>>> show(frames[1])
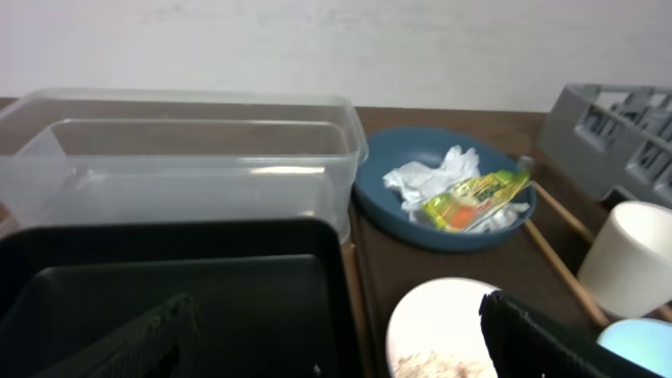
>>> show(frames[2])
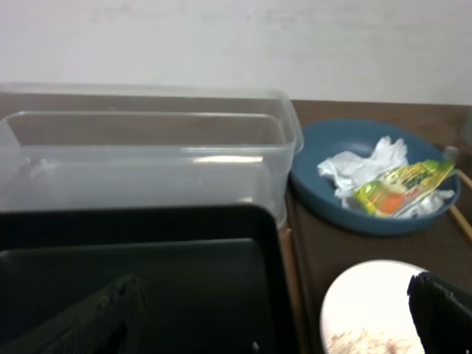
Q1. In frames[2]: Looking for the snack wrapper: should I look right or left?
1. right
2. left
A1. 1

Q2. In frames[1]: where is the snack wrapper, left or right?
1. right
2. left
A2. 1

